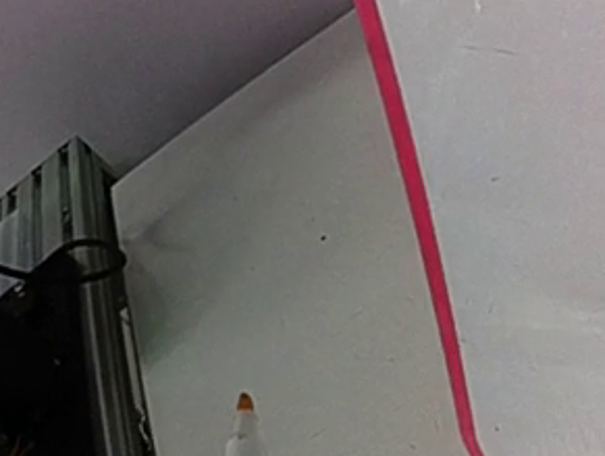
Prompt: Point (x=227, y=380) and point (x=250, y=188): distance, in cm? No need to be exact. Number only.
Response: 12

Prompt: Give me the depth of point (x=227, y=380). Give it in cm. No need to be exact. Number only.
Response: 34

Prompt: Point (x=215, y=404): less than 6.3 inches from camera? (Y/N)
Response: N

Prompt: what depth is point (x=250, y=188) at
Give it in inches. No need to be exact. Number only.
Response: 17

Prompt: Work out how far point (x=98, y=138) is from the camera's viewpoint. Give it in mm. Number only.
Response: 517

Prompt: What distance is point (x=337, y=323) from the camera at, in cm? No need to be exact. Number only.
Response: 33

